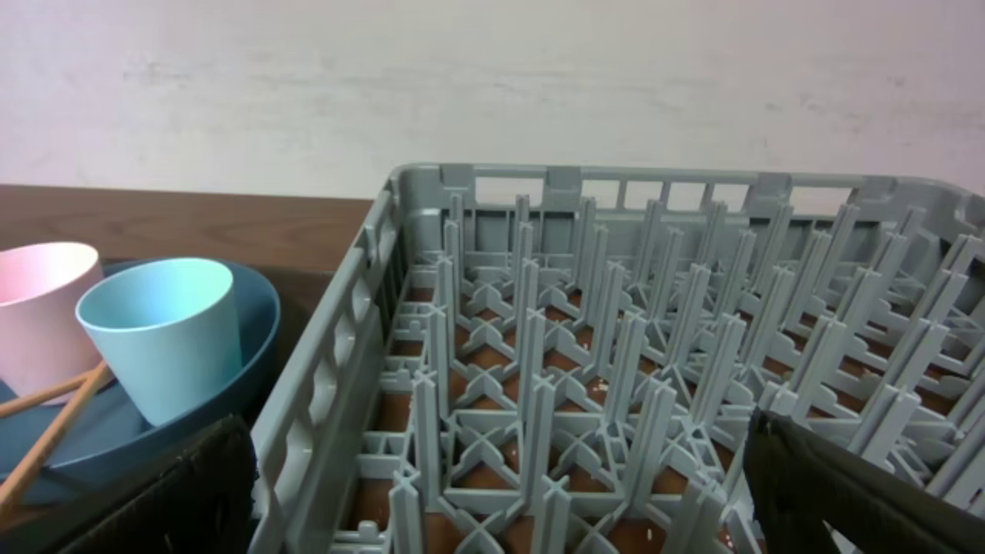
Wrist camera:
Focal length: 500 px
Lining my fingers up with the pink cup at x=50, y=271 takes a sideways move of eleven inches to the left.
To reach the wooden chopstick at x=25, y=471, the hand has to go left.
